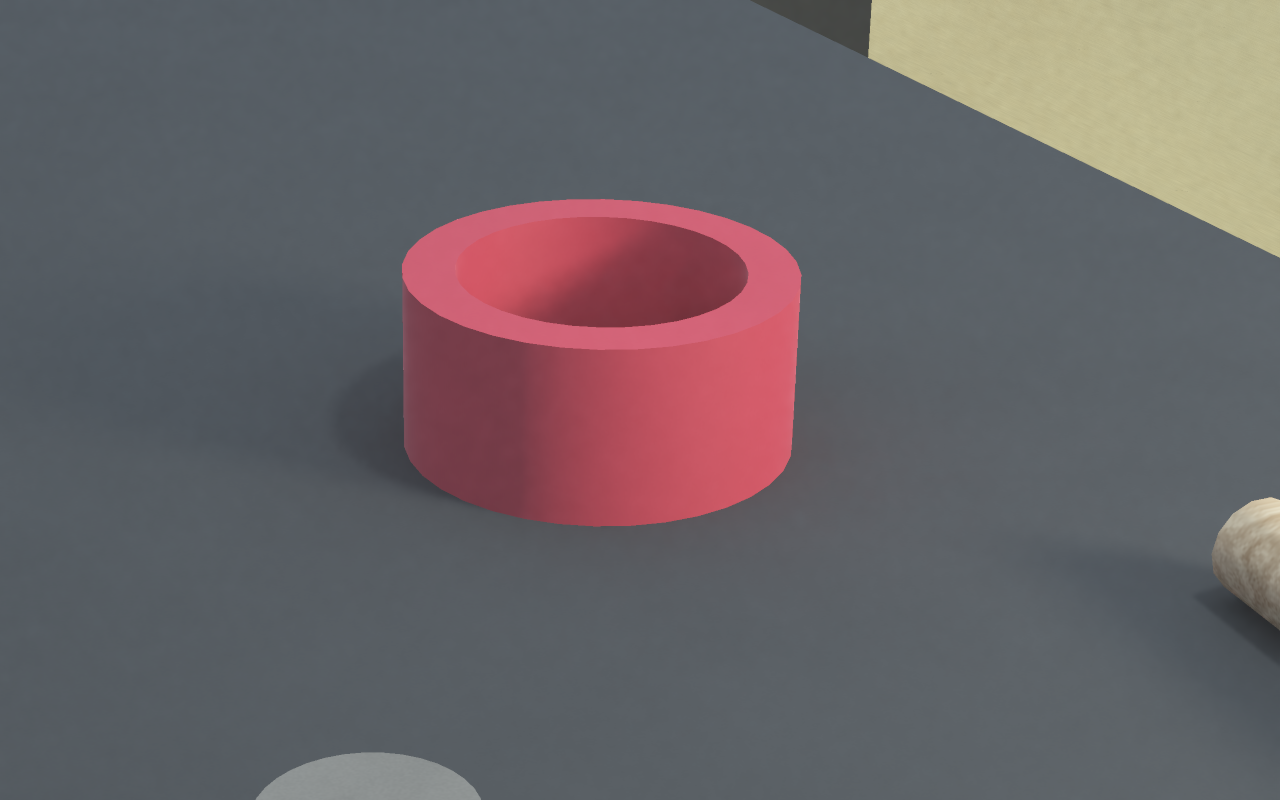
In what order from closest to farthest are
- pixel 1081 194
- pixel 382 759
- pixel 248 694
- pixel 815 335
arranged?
pixel 382 759 < pixel 248 694 < pixel 815 335 < pixel 1081 194

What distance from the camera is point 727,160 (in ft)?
3.028

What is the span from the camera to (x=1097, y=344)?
788mm

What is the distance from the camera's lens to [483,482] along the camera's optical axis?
68.0cm

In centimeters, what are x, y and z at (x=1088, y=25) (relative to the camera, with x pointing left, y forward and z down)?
(-54.8, 332.0, -45.8)

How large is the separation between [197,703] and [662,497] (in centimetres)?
13.7

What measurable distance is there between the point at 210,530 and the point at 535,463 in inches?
3.21

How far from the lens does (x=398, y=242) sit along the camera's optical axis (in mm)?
846

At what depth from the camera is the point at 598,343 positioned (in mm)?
659

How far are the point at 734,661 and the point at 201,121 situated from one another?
0.403 meters

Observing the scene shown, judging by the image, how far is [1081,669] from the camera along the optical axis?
618mm

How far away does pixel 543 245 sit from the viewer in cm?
73.7

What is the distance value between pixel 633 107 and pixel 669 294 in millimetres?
242

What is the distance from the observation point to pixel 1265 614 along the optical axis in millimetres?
630

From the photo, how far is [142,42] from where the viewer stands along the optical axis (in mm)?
1025

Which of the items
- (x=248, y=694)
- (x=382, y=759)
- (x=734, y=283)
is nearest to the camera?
(x=382, y=759)

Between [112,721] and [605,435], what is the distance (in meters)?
0.145

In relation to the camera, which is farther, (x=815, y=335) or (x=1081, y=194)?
(x=1081, y=194)

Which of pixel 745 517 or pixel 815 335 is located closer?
pixel 745 517

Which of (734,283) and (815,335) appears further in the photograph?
(815,335)

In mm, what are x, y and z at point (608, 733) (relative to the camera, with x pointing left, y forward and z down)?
(7, 588, 72)

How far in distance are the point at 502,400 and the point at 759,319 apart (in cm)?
6.7

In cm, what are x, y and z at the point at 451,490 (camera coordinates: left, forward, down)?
(4.8, 68.9, 2.3)
